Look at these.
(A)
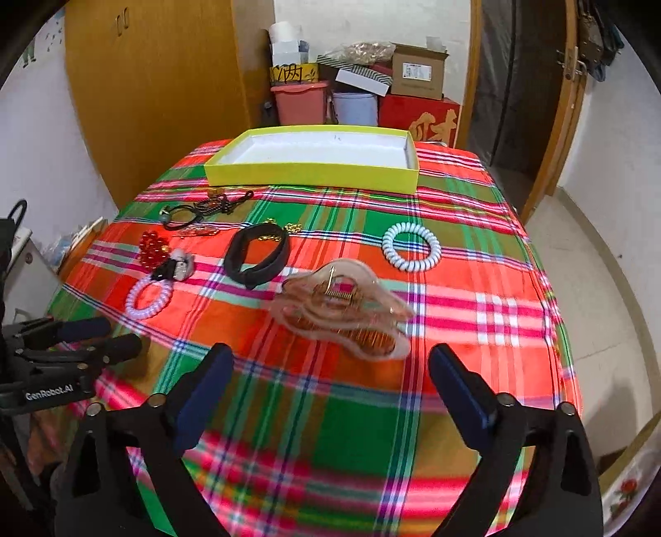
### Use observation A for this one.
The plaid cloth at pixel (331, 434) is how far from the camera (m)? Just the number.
0.128

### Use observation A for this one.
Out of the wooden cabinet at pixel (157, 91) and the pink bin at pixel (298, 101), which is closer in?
wooden cabinet

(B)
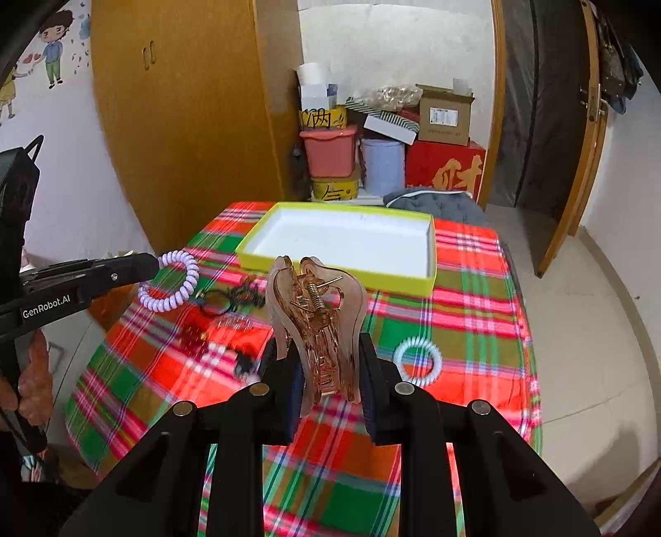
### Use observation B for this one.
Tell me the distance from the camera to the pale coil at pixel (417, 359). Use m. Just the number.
0.248

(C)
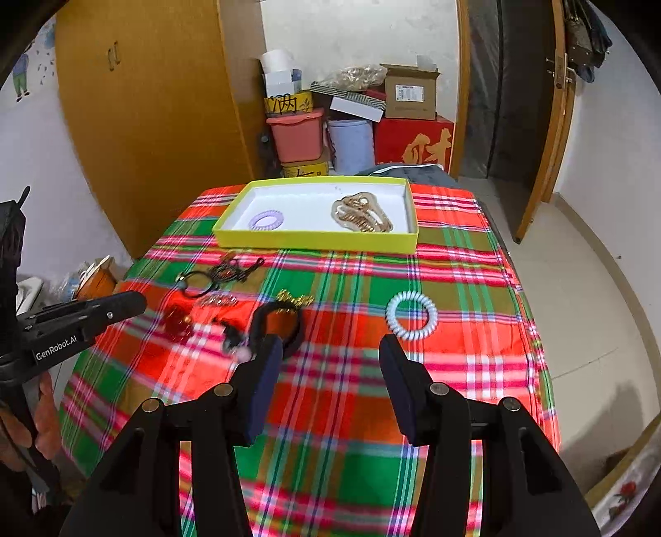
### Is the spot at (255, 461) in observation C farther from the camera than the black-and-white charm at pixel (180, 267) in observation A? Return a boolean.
false

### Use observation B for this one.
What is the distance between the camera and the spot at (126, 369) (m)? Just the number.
0.250

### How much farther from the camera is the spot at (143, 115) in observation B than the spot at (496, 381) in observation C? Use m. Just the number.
0.439

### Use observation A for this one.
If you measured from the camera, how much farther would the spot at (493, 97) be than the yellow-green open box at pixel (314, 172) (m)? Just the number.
0.796

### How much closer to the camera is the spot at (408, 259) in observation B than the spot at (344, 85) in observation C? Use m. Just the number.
0.431

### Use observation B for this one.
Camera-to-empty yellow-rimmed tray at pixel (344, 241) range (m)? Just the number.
0.401

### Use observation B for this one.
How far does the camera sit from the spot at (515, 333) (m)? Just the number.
0.247

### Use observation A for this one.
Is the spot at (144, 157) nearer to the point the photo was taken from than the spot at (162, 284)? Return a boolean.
false

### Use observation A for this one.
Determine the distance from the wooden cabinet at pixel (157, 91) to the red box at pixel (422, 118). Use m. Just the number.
1.100

